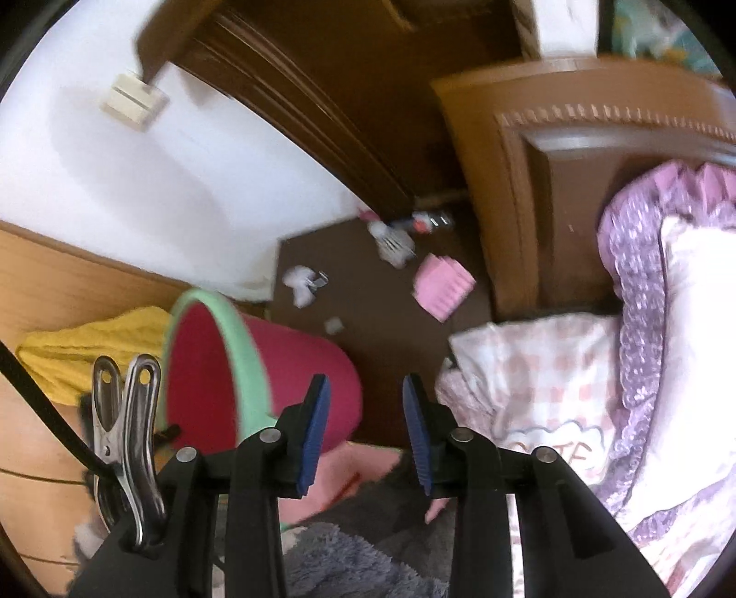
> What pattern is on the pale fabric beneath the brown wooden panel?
It has a pink and white checked pattern.
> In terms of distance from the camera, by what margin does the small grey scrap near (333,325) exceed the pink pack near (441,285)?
11.8 cm
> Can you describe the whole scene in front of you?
You are looking into a cluttered corner of a room with dark brown wooden furniture, a white wall and a dark surface scattered with small items. A dark pink container with a green rim lies tipped on its side near a yellow cloth, and a pale cushion with a frilly purple edge rests on the right. Your two gripper fingers show at the bottom, near a shiny metal clip and some grey fuzzy fabric.
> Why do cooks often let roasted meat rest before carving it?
Resting helps the meat hold on to its juices, so less runs out when it is cut.
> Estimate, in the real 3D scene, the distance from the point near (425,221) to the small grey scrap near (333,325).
24.3 cm
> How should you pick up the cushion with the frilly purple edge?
Grip a good fold of its plain fabric and lift slowly, so the delicate ruffle doesn't snag or tear.
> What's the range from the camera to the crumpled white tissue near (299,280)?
53.9 cm
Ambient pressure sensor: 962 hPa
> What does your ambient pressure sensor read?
It reads 962 hPa.
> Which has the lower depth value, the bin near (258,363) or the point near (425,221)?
the bin
